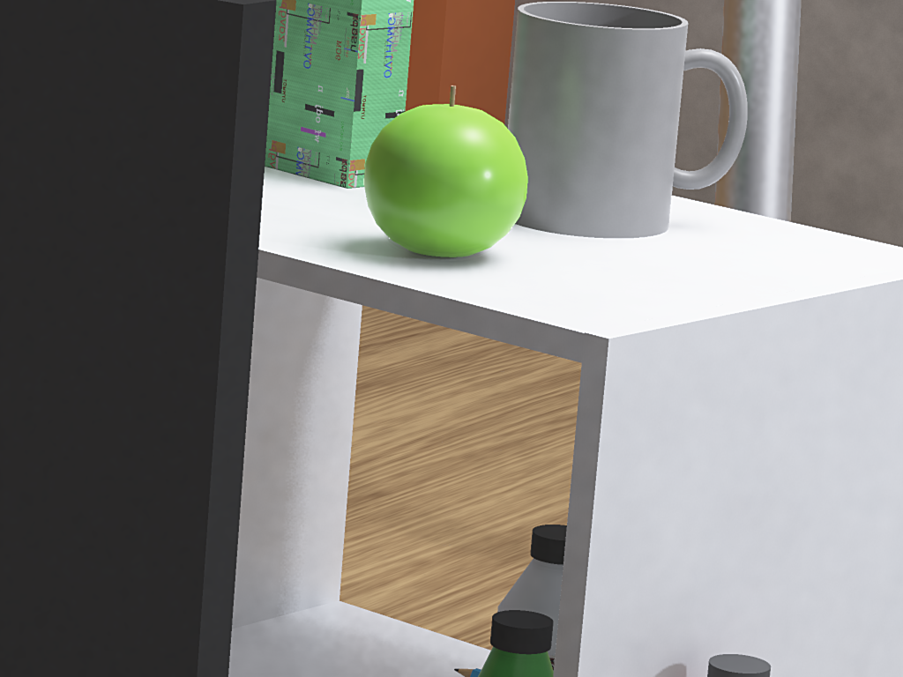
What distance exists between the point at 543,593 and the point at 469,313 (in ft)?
0.71

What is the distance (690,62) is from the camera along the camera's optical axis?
2.04 metres

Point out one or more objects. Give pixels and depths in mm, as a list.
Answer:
- mug (608,116): 2009 mm

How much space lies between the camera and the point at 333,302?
2293 mm

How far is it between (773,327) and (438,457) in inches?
34.90

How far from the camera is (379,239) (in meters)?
1.97

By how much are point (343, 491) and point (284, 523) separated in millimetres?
53

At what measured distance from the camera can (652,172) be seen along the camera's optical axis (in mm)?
2028

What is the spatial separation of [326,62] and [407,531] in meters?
0.55

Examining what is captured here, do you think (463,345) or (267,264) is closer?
(267,264)

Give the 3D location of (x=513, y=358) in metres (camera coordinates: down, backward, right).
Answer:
(0.016, -3.085, 0.049)

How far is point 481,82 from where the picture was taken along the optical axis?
3716 mm

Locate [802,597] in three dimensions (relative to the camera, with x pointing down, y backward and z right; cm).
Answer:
(13.1, -196.8, 17.8)

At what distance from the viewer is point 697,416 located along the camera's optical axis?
6.106 ft

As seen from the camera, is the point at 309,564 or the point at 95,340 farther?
the point at 309,564

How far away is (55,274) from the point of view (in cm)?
136.9

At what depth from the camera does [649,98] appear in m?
2.02

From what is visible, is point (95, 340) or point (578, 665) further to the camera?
point (578, 665)
